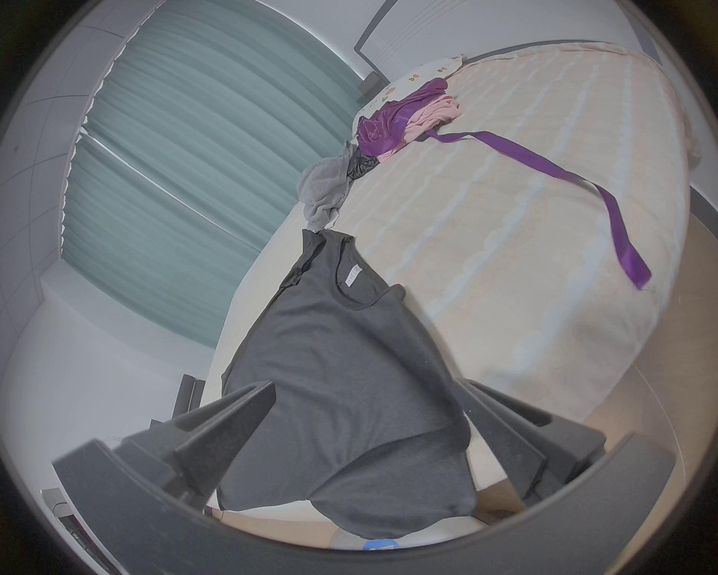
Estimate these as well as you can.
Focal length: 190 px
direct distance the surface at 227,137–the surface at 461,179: 173.4 centimeters
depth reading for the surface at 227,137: 105.6 centimeters
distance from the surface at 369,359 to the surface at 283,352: 20.2 centimeters
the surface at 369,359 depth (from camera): 17.9 centimeters
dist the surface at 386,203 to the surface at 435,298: 21.7 centimeters
